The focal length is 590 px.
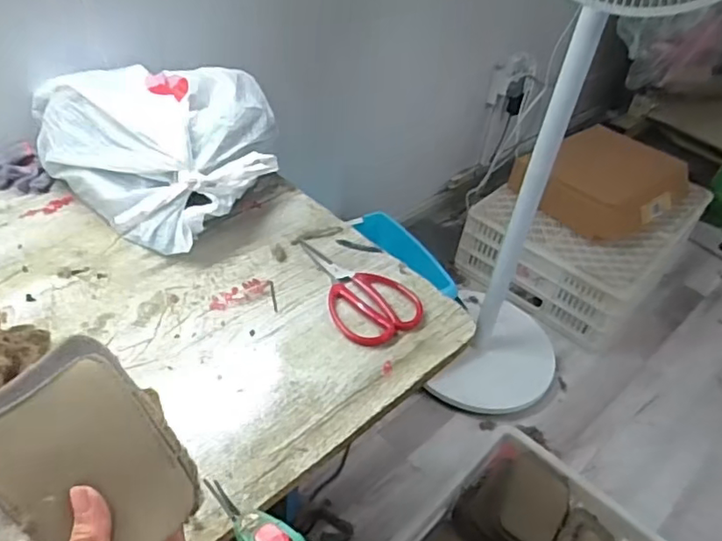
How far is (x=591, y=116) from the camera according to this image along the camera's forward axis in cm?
247.0

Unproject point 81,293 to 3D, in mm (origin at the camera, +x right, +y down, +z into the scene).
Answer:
(-307, 25, 648)

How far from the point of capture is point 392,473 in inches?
44.04

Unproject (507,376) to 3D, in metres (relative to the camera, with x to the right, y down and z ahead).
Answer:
(0.325, 0.235, 1.304)

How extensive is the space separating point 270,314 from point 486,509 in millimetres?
512

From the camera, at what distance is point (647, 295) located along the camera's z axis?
1660 millimetres

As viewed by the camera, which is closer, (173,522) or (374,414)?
(173,522)

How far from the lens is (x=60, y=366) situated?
346 mm

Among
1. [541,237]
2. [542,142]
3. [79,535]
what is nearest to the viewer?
[79,535]

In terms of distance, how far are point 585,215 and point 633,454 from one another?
23.82 inches

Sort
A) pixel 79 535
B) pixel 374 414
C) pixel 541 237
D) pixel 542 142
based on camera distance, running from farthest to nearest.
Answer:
1. pixel 541 237
2. pixel 542 142
3. pixel 374 414
4. pixel 79 535

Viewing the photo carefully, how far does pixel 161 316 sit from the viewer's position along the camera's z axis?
0.634 metres

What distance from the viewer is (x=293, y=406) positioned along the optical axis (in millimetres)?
558

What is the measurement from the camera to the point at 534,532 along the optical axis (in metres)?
0.851

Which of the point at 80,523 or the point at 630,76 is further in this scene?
the point at 630,76

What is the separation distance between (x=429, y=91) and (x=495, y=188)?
351mm

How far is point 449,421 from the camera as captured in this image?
124.0cm

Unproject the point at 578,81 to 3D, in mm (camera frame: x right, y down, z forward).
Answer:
(335, -289, 923)

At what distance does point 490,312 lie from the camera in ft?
4.144

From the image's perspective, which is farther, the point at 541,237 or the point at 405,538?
the point at 541,237

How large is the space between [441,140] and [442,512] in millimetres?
1155

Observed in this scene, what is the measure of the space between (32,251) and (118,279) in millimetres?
117

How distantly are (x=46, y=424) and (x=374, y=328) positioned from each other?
0.365 m
